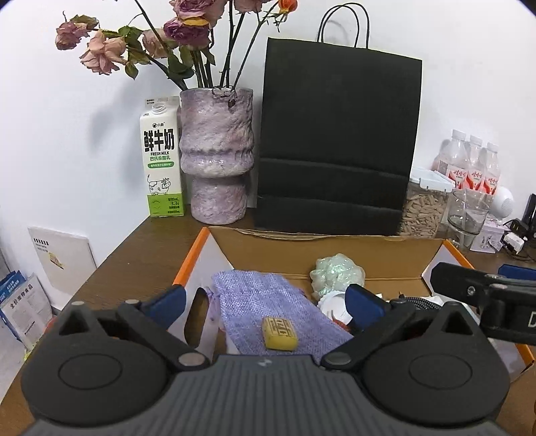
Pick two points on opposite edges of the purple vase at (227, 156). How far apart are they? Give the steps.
Real size: about 12.6 cm
Edge pixels: (181, 156), (253, 156)
Apparent size = 253 - 181 = 72 px
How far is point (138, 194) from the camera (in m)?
0.58
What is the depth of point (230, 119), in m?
0.37
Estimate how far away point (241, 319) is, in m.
0.19
